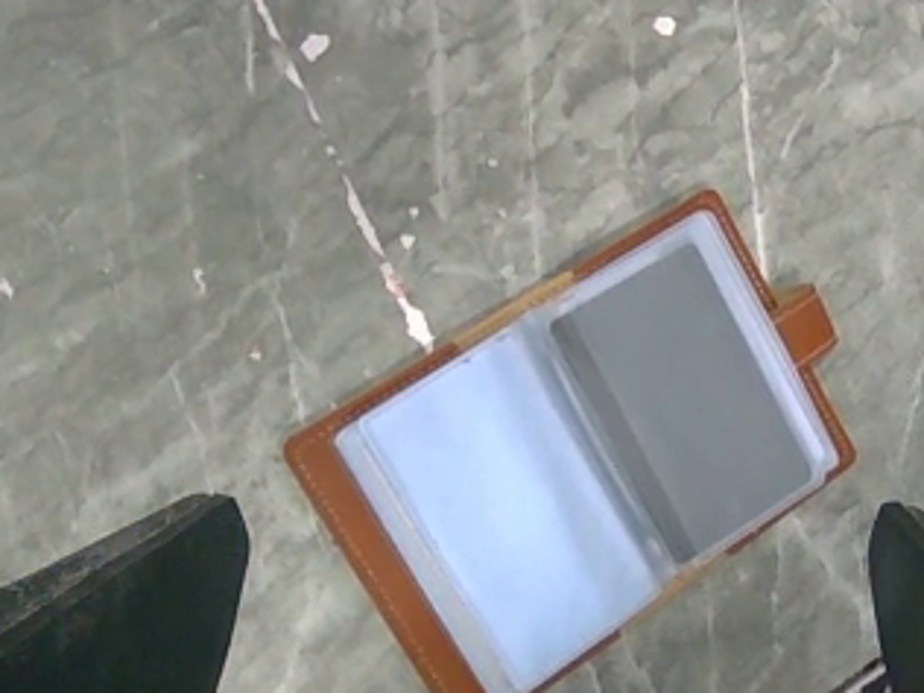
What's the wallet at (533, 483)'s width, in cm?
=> 10.4
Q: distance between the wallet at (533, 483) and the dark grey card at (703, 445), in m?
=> 0.055
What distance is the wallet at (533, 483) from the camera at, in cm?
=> 33.4
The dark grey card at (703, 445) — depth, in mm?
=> 353
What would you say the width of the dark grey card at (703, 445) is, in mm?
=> 55
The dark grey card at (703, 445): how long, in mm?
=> 85
